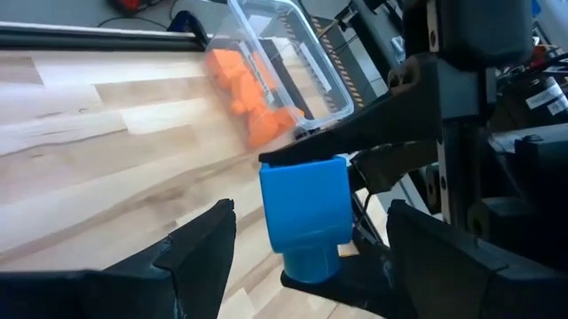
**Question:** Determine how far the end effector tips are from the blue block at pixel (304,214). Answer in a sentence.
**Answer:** Measured from the fingertips, the blue block at pixel (304,214) is 8 millimetres away.

